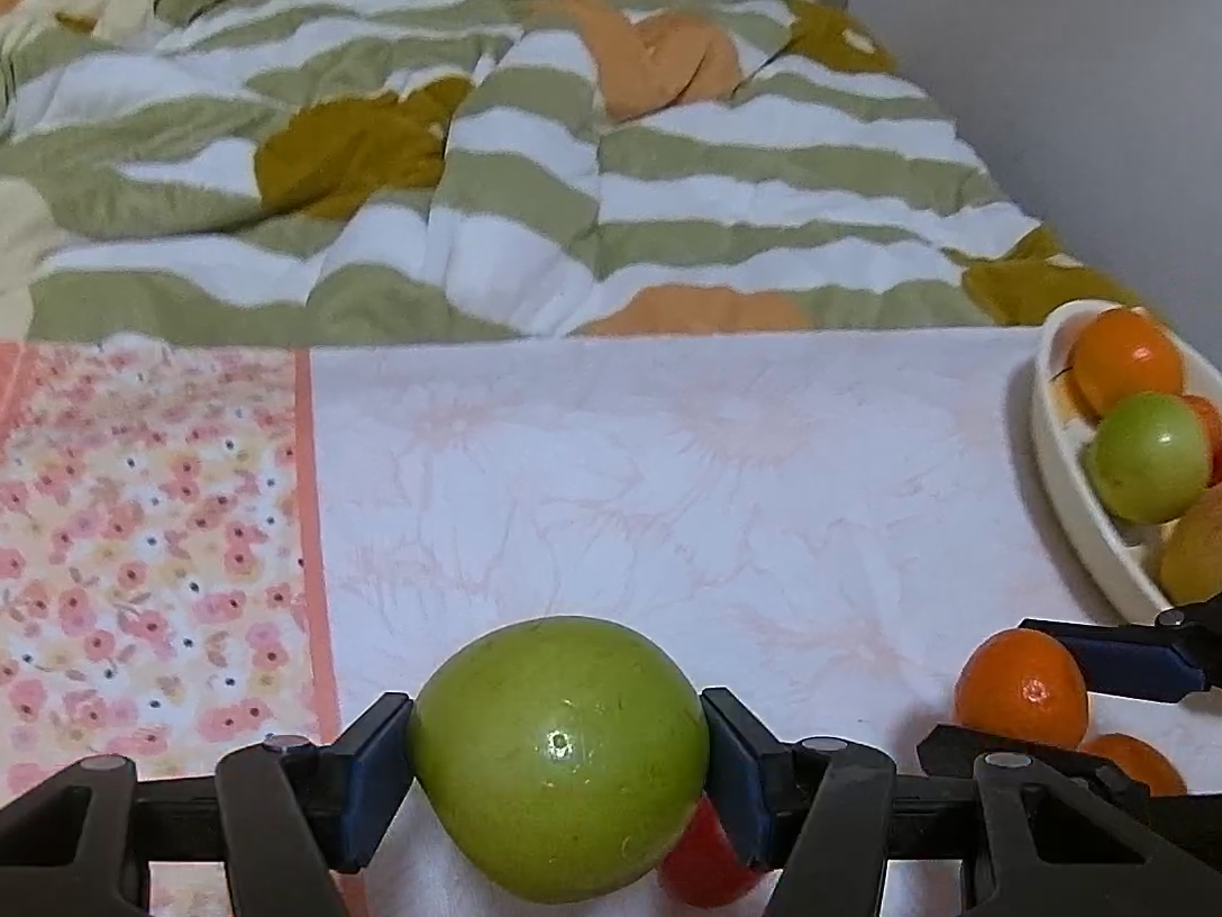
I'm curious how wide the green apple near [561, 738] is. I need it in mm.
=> 46
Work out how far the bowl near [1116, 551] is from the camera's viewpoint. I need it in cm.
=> 24.7
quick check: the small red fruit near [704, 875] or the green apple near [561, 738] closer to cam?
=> green apple
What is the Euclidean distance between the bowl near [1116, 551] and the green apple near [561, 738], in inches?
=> 9.2
